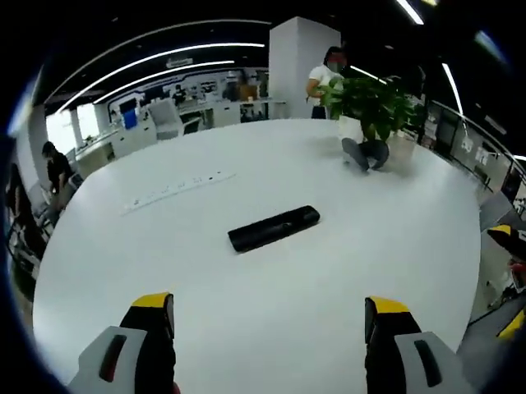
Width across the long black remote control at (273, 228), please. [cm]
3.9
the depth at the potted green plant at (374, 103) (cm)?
37.8
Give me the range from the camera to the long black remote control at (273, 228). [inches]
10.4
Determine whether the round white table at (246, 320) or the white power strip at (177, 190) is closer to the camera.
round white table
